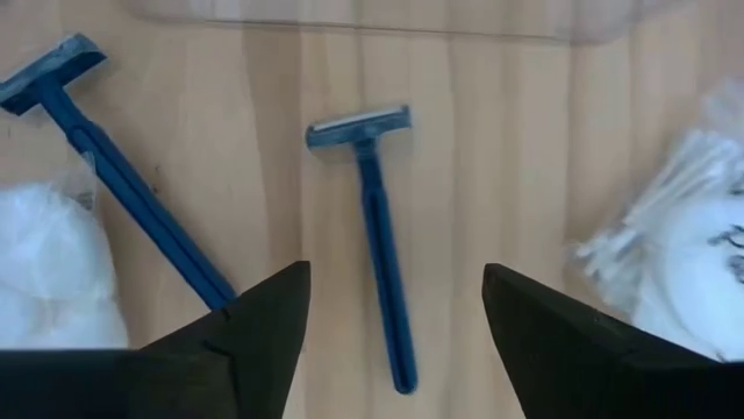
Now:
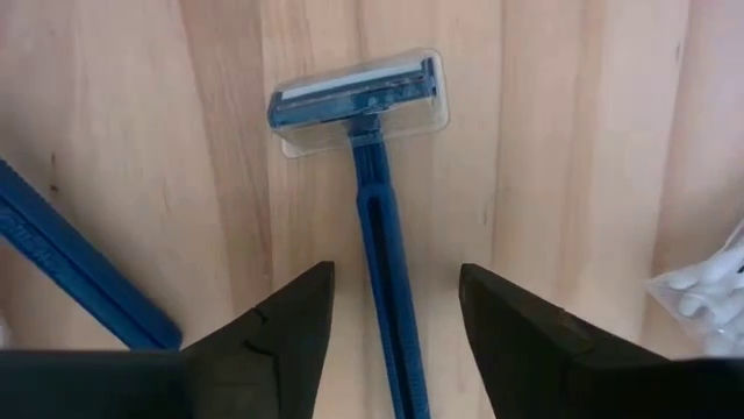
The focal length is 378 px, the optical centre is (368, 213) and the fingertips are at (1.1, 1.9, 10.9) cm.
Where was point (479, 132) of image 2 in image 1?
[441, 148]
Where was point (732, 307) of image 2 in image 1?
[615, 268]
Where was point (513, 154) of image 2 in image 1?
[463, 162]
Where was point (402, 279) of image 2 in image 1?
[393, 257]
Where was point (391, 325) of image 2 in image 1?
[388, 299]
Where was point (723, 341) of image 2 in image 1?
[612, 292]
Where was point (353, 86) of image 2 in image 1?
[359, 122]
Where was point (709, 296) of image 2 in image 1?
[601, 261]
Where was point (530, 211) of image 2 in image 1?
[478, 202]
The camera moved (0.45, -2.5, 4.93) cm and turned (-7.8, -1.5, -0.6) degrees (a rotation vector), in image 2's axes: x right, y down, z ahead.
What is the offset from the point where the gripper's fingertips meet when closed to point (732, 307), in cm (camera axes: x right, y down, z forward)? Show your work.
Same point in image 1: (615, 268)
Lens distortion: small
Without the rotation = (615, 268) rotated by (7.8, 1.5, 0.6) degrees = (626, 219)
Disparity in x = 626 - 732 = -106 px
Pixels from centre = 626 - 368 = 258 px
Depth = (focal length * move right - pixels from centre * move ahead) / disparity = (378 * 0.45 - 258 * 4.93) / (-106) = (170.1 - 1271.94) / (-106) = -1101.84 / (-106) = 10.4 cm
Right of the camera = (x - centre x) * depth / focal length = (732 - 368) * 10.4 / 378 = 10.0 cm
Down from the camera = (y - centre y) * depth / focal length = (307 - 213) * 10.4 / 378 = 2.6 cm
From the fingertips = (right, down, depth) - fingertips = (10.0, 2.6, 10.4) - (1.1, 1.9, 10.9) = (8.9, 0.7, -0.5) cm
Would the fingertips close on that exact spot? no
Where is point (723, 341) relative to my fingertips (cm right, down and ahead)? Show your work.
Same point in image 1: (612, 292)
Lens distortion: small
Without the rotation = (612, 292) rotated by (7.8, 1.5, 0.6) degrees = (621, 243)
Disparity in x = 621 - 723 = -102 px
Pixels from centre = 621 - 368 = 253 px
Depth = (focal length * move right - pixels from centre * move ahead) / disparity = (378 * 0.45 - 253 * 4.93) / (-102) = (170.1 - 1247.29) / (-102) = -1077.19 / (-102) = 10.6 cm
Right of the camera = (x - centre x) * depth / focal length = (723 - 368) * 10.6 / 378 = 10.0 cm
Down from the camera = (y - centre y) * depth / focal length = (341 - 213) * 10.6 / 378 = 3.6 cm
From the fingertips = (right, down, depth) - fingertips = (10.0, 3.6, 10.6) - (1.1, 1.9, 10.9) = (8.9, 1.7, -0.3) cm
Would the fingertips close on that exact spot? no
